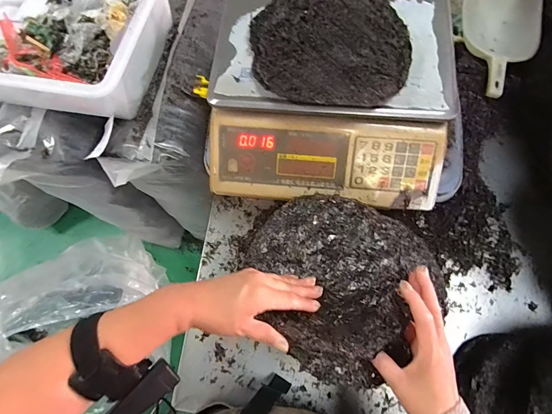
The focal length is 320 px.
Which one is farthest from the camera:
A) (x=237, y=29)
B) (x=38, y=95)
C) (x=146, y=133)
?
(x=38, y=95)

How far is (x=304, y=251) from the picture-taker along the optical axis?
1.306ft

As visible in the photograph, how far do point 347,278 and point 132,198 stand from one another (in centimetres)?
59.7

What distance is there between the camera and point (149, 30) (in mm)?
504

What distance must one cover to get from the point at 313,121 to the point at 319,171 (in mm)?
71

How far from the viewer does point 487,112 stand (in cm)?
66.9

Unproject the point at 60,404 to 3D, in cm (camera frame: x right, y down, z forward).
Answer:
(-17.5, 16.1, 27.7)

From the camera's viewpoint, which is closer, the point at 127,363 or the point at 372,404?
the point at 127,363

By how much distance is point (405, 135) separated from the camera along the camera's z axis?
426 millimetres

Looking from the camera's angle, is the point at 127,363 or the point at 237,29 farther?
the point at 237,29

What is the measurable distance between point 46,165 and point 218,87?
0.348 meters

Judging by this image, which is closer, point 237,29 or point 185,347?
point 237,29

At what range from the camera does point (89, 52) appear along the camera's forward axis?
555 millimetres

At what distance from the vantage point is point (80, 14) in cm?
54.2

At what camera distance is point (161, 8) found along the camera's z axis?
1.740 ft

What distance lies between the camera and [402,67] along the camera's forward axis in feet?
1.322

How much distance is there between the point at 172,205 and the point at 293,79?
1.979 ft

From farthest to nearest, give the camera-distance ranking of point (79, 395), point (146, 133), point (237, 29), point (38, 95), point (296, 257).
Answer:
point (38, 95), point (146, 133), point (237, 29), point (296, 257), point (79, 395)

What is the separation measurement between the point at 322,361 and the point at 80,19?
25.18 inches

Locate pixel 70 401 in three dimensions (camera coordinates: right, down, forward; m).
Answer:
(-0.170, 0.161, 0.281)

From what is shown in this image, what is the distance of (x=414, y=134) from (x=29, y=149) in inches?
24.29

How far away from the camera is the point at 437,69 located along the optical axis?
1.355 feet

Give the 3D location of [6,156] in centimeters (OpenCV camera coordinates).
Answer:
(-43.5, -8.2, 53.7)
